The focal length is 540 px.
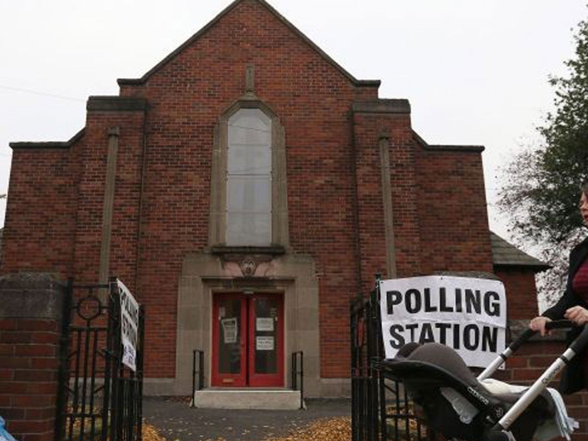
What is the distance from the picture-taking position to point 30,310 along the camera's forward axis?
4.27 metres

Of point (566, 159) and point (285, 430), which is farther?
point (566, 159)

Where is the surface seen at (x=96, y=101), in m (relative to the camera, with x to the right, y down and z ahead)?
(-4.50, -2.69, 12.32)

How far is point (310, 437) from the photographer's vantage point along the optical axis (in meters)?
6.69

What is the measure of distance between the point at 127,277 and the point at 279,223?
346 centimetres

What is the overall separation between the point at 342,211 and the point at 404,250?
1.60 meters

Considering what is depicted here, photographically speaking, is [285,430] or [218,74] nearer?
[285,430]

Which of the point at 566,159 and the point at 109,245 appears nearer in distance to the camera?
the point at 109,245

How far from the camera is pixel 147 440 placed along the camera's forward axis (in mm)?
6242

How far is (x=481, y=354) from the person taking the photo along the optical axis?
14.5ft

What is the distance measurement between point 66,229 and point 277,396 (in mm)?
5962

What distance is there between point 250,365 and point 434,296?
763cm

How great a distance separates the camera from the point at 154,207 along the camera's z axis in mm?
11857

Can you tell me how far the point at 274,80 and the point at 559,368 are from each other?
37.0 feet

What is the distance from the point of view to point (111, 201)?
38.1ft

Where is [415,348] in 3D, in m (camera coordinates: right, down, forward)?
(0.66, 0.70, 2.94)

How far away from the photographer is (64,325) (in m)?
4.49

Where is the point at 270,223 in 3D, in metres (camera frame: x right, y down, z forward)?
(-0.54, 0.07, 12.11)

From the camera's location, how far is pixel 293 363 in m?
11.1

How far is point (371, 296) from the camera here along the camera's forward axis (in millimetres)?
5076

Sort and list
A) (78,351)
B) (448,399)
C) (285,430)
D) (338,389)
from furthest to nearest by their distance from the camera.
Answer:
1. (338,389)
2. (285,430)
3. (78,351)
4. (448,399)

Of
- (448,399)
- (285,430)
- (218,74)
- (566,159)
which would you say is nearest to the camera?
(448,399)

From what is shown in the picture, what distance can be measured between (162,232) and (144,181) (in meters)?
1.23
